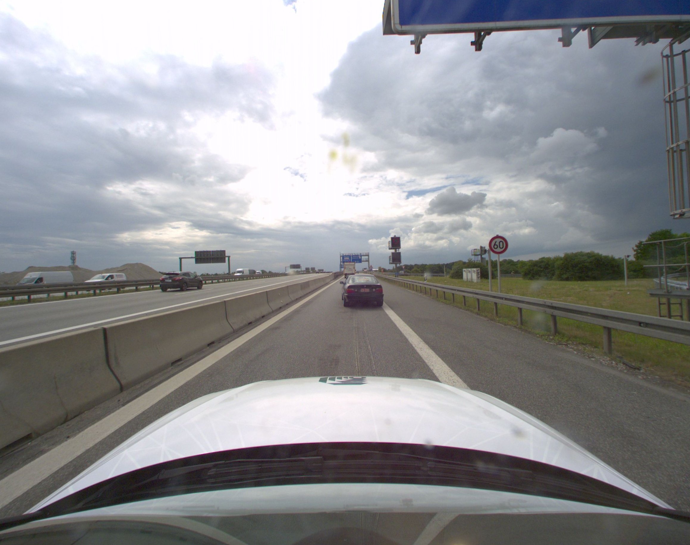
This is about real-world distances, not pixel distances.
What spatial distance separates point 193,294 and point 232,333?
14553 millimetres

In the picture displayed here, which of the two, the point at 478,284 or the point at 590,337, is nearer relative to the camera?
the point at 590,337

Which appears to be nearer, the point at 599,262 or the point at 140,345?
the point at 140,345

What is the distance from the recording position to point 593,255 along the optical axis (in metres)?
35.0

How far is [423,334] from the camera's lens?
6757 millimetres

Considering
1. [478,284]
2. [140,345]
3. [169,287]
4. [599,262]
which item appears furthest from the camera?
[599,262]

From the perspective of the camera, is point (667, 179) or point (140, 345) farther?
point (667, 179)

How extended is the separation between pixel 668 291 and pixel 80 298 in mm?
25892

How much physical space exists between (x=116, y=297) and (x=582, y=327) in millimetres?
22562

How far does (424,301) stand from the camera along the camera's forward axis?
14098 millimetres

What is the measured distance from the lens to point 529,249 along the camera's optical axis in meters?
11.1

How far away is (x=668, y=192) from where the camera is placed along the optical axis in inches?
248

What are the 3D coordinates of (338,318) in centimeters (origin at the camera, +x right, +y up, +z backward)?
(-22, -143, -921)

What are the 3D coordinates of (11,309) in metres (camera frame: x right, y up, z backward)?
(-14.51, -1.58, -12.25)

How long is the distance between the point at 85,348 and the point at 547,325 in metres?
8.94

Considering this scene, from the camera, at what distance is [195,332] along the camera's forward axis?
5.73 m

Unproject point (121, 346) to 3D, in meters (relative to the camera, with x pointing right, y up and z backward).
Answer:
(-3.04, -0.99, -3.89)

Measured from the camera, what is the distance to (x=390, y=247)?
4440cm

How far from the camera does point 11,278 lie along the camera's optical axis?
7586 centimetres

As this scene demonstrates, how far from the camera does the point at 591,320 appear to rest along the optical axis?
537cm

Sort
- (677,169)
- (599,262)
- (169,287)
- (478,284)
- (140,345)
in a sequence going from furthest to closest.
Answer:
(599,262) > (478,284) > (169,287) > (677,169) > (140,345)

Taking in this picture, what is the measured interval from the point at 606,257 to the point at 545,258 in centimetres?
701

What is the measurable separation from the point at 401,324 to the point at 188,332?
17.3 feet
